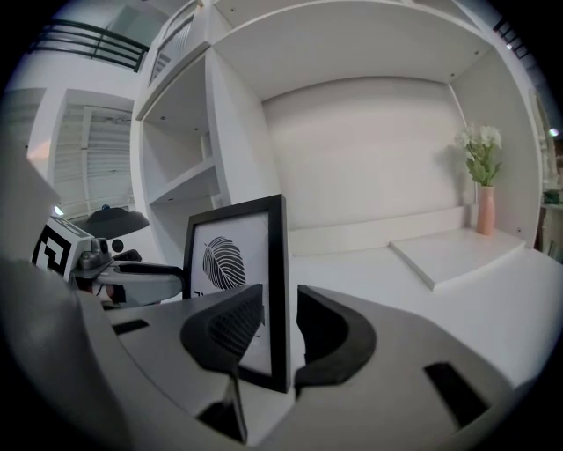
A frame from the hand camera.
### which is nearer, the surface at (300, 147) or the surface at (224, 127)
The surface at (224, 127)

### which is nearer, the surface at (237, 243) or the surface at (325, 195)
The surface at (237, 243)

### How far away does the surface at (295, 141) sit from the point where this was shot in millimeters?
349 millimetres

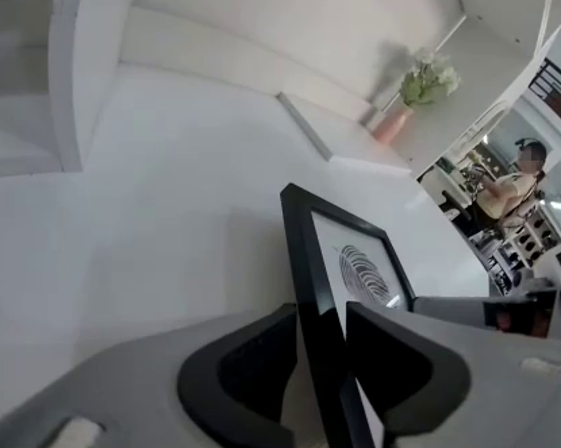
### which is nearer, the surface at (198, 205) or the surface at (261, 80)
The surface at (198, 205)

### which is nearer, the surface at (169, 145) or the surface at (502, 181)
The surface at (169, 145)

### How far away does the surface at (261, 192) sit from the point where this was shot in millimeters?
198 millimetres

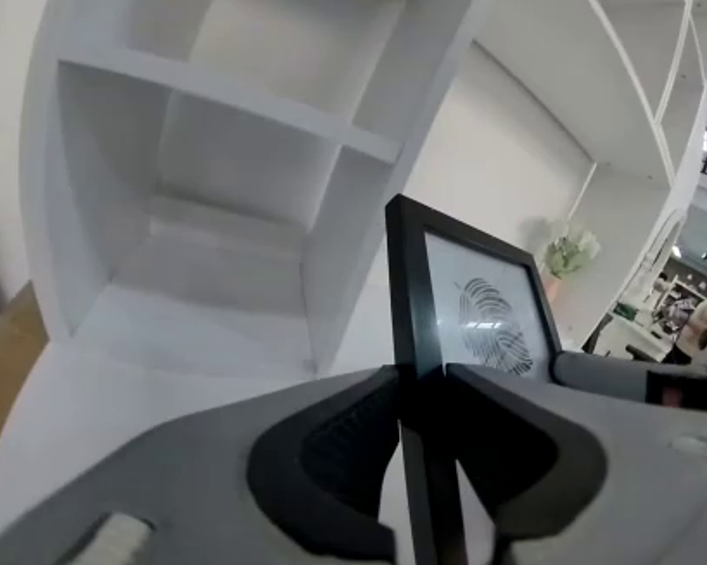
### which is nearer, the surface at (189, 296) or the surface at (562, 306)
The surface at (189, 296)

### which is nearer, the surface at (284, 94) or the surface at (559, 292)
The surface at (284, 94)

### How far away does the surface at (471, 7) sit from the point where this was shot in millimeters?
113 millimetres

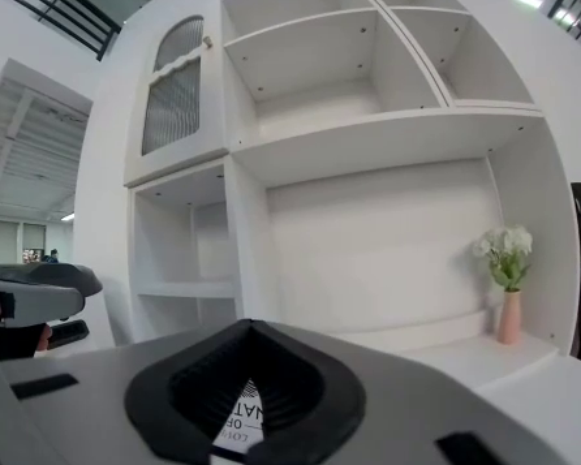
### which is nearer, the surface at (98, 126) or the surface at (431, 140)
The surface at (431, 140)

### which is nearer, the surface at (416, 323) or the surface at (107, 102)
The surface at (416, 323)

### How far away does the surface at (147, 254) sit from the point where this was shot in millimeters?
404 millimetres

